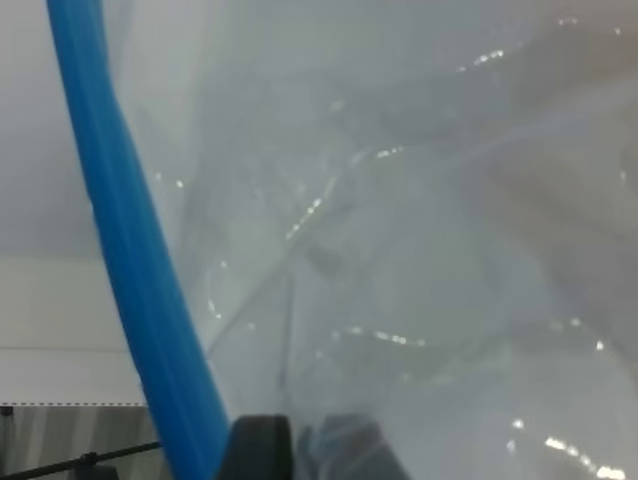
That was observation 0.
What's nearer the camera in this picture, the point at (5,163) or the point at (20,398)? the point at (5,163)
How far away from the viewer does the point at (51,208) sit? about 94.7 centimeters
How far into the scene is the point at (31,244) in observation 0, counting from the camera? about 97.1 centimeters
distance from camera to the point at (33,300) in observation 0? about 150.9 centimeters
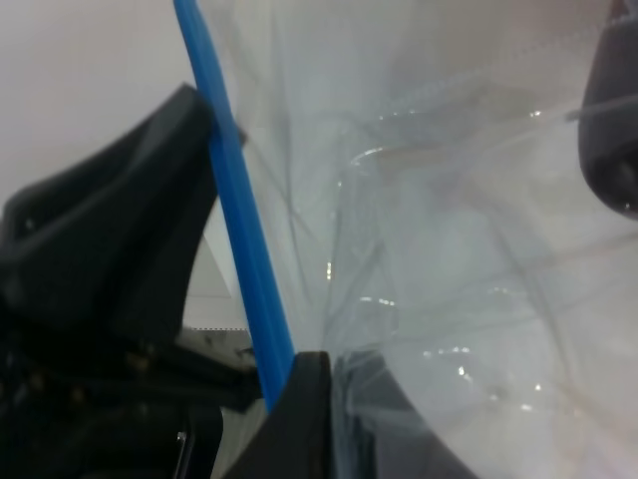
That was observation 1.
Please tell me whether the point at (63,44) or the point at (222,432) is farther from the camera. the point at (63,44)
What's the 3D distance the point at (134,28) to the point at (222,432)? about 51.4 centimeters
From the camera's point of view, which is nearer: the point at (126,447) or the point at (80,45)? the point at (126,447)
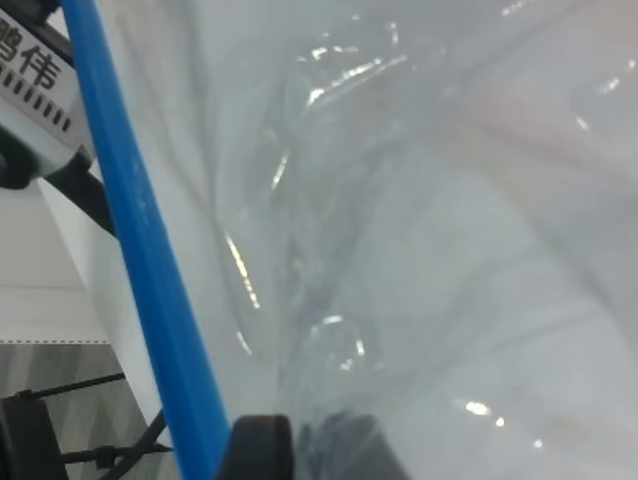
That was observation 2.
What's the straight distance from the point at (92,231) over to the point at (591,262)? about 45.6 centimeters
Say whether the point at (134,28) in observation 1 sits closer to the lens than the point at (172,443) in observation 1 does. no
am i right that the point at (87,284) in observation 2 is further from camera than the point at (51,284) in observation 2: no
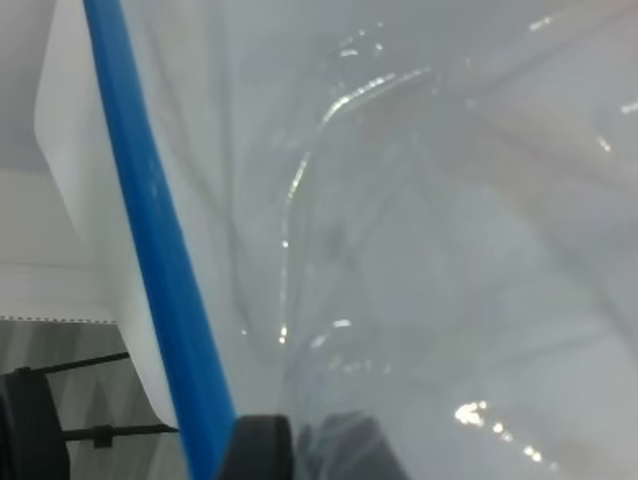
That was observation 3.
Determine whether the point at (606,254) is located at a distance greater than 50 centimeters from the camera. no
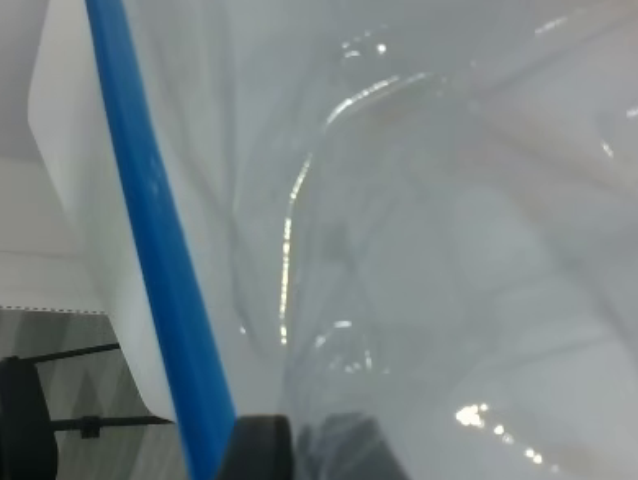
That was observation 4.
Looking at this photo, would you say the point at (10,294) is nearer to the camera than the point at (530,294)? no
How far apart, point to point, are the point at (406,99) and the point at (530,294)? about 9.6 centimeters
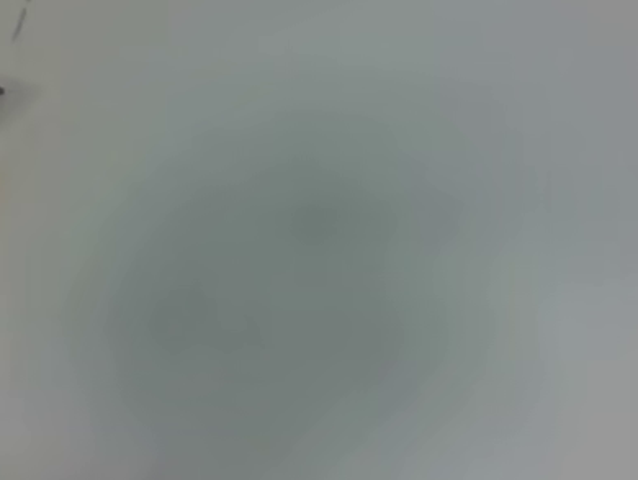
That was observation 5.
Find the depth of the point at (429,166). about 48.5 centimeters
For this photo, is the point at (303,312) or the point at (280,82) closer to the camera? the point at (303,312)
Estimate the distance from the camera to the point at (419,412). about 40.6 centimeters
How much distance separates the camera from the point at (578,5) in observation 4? about 30.7 centimeters
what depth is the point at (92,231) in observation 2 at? about 66.1 centimeters
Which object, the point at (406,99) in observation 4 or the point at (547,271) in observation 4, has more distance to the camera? the point at (406,99) in observation 4
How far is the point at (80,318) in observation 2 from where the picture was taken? about 166.6 centimeters
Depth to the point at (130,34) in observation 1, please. about 77.6 centimeters
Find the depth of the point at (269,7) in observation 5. about 55.4 centimeters
